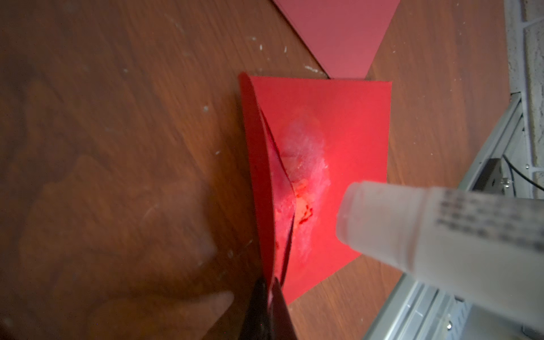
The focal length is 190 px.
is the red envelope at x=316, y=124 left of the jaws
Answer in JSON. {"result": false}
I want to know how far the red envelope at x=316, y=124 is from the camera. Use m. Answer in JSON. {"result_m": 0.102}
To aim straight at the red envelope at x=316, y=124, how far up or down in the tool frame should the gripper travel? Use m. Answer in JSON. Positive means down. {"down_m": -0.063}
